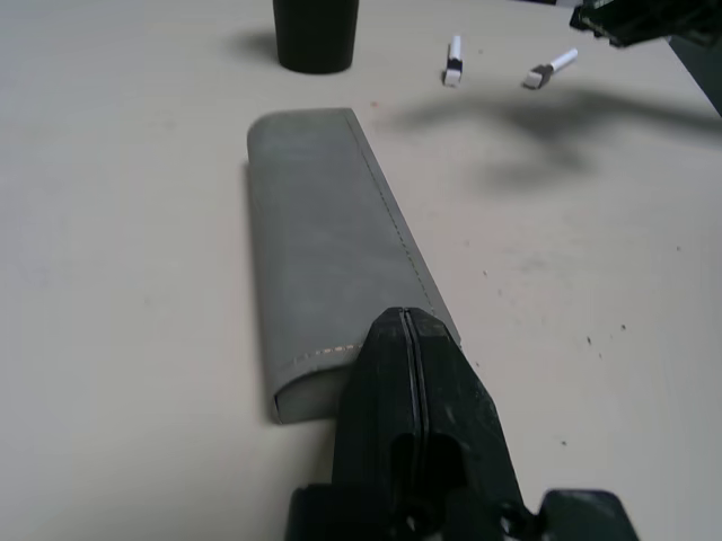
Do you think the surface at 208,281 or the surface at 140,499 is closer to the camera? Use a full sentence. When the surface at 208,281 and the surface at 140,499 are compared by distance to the camera, the closer is the surface at 140,499.
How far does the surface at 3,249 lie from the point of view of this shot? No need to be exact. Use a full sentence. From where the picture was taken, the surface at 3,249 is about 18 cm away.
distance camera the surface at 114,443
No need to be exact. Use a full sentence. The surface at 114,443 has a depth from the camera of 12 cm.
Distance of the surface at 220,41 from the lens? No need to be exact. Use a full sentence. From where the picture was taken, the surface at 220,41 is about 38 cm away.
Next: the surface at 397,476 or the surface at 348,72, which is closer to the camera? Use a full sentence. Looking at the surface at 397,476 and the surface at 348,72, the camera sits closer to the surface at 397,476.
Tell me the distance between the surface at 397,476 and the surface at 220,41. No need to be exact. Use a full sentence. The real-world distance between the surface at 397,476 and the surface at 220,41 is approximately 41 cm.
